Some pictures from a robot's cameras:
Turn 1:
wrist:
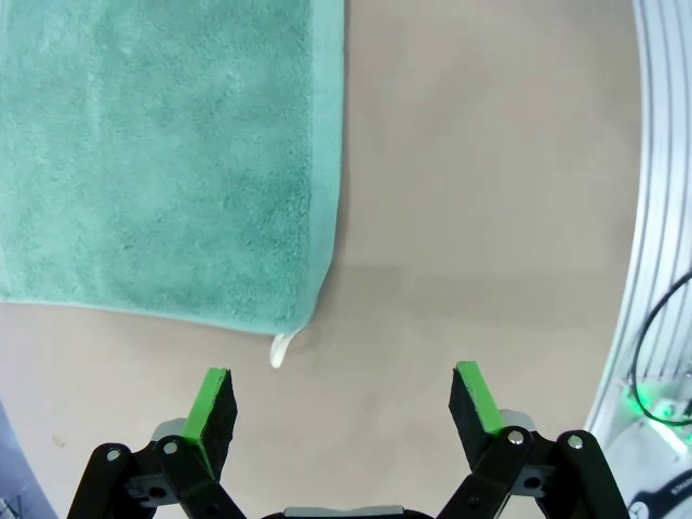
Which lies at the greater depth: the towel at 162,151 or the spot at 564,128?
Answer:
The towel at 162,151.
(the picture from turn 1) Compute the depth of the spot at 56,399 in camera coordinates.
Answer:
29.6 cm.
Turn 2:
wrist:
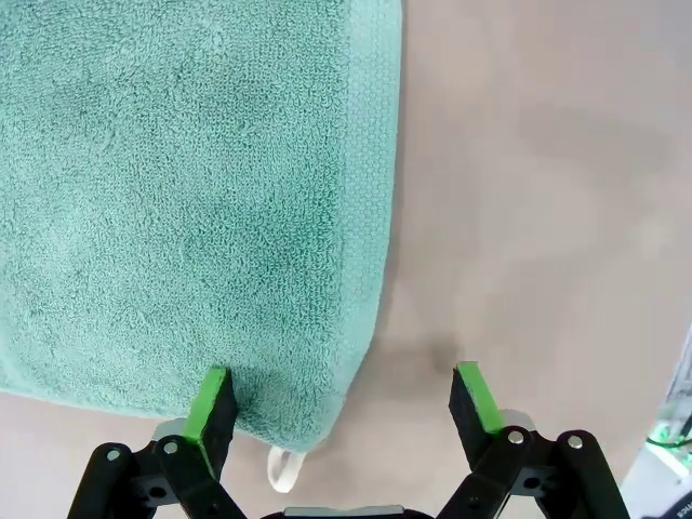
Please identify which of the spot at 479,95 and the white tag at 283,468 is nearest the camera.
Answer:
The spot at 479,95.
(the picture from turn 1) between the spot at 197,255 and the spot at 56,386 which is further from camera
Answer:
The spot at 56,386.
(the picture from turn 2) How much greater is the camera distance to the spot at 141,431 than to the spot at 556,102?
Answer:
2.4 cm.
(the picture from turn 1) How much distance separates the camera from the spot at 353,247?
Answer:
22.7 cm.
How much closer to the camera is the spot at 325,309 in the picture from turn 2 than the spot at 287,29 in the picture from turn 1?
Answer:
5.9 cm.
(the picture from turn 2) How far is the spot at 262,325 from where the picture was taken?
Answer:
13.9 cm.
